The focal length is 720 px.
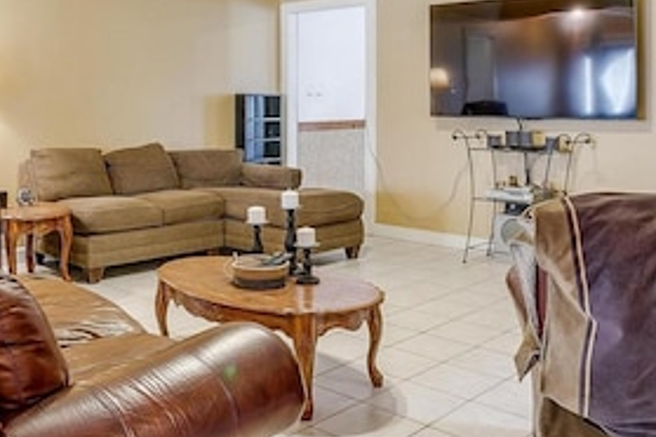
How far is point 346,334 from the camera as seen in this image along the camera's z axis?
3.86 m

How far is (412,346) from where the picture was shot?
3681 mm

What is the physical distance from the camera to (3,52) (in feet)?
16.4

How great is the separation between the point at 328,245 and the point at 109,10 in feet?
8.54

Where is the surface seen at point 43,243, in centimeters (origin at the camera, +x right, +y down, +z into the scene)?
(-200, 17, 500)

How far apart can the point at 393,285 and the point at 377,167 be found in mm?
1896

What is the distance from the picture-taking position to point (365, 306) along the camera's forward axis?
2.86m

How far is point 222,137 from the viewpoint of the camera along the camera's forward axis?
6670 millimetres

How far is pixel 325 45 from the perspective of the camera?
7.60 meters

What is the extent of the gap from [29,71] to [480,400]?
3.96 meters

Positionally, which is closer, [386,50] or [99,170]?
[99,170]

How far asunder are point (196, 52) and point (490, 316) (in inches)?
140

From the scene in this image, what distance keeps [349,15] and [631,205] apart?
6395 mm

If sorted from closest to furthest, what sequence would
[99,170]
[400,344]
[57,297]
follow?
1. [57,297]
2. [400,344]
3. [99,170]

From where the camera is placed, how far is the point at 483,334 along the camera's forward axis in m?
3.89

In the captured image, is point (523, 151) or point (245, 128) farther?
point (245, 128)

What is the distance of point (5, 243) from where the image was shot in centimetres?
441

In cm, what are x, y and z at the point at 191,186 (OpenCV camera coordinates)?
(-110, -26, 575)

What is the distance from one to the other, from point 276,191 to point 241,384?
4.04 metres

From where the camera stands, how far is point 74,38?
541 cm

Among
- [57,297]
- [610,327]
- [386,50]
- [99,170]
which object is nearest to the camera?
[610,327]

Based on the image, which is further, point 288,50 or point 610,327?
point 288,50

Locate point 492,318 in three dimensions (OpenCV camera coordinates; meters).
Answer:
(0.88, 0.52, 4.18)
